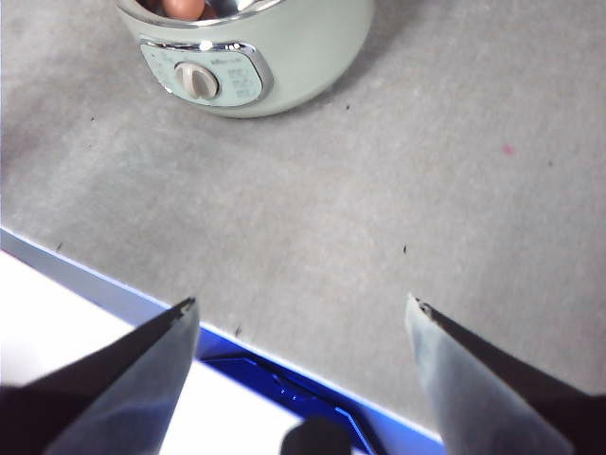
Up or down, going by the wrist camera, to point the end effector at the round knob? Up
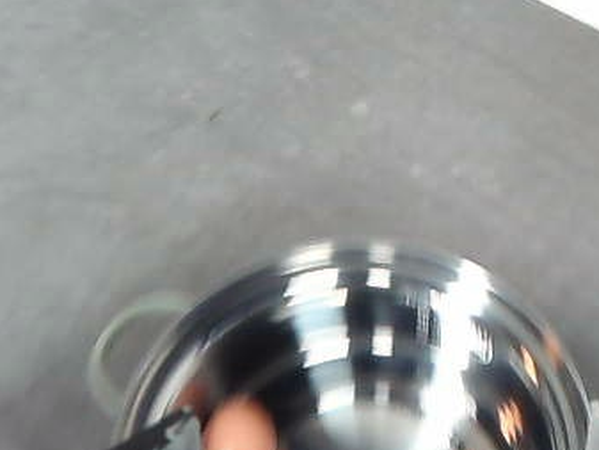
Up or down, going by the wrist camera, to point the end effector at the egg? Down
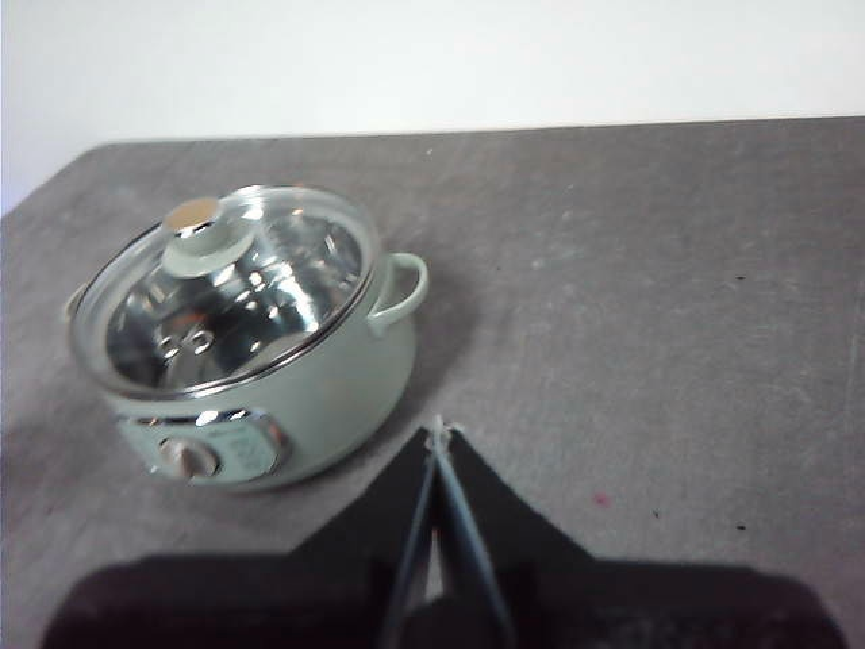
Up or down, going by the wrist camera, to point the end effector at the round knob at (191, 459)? Down
